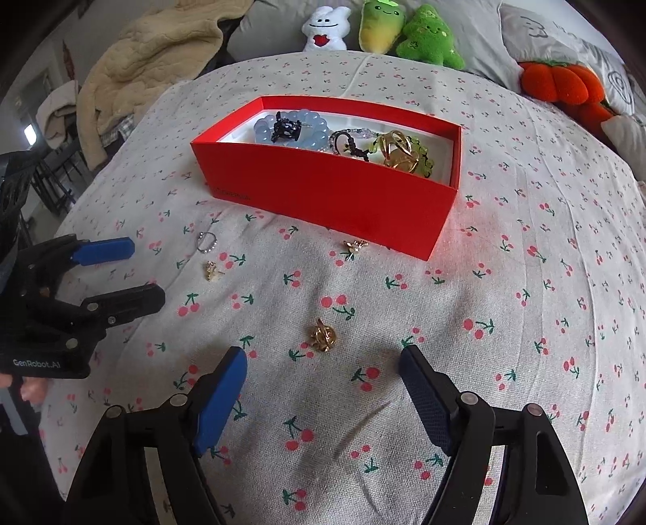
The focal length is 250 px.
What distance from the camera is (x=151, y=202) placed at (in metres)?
0.19

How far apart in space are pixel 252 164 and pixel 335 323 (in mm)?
107

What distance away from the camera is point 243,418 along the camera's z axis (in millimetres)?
101

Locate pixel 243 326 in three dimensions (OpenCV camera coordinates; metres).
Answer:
(-0.044, 0.023, 0.129)

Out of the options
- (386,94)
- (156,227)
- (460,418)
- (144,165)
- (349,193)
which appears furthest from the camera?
(386,94)

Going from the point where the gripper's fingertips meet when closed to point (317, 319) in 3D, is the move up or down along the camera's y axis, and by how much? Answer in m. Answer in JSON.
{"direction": "up", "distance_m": 0.018}

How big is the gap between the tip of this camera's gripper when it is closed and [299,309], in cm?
2.7

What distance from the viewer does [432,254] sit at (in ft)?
0.47

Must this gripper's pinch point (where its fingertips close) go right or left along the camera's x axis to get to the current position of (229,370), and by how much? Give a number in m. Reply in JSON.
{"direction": "left", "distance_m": 0.040}

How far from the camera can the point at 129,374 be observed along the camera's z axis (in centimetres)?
10.8

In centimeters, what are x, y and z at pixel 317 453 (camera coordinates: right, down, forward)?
(-0.3, 7.3, 8.9)

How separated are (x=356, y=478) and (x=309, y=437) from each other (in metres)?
0.03

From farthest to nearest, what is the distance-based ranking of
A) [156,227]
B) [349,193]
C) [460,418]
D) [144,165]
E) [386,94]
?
[386,94]
[144,165]
[156,227]
[349,193]
[460,418]

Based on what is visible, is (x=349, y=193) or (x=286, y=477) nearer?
(x=286, y=477)

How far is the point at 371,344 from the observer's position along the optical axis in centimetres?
11.9

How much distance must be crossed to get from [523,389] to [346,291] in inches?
4.54

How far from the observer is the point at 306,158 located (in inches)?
4.64

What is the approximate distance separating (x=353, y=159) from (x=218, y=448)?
15.2cm

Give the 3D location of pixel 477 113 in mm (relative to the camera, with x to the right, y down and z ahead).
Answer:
(212, -237, 236)

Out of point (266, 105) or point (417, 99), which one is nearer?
point (266, 105)

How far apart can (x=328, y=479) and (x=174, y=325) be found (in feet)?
0.39

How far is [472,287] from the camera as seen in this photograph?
4.90 inches

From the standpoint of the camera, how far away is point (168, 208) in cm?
18.2

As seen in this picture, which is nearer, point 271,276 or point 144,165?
point 271,276

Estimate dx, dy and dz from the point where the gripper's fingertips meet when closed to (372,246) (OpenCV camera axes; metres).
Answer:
(0.028, -0.059, 0.017)

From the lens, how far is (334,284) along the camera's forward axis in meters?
0.14

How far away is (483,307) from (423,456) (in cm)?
8.4
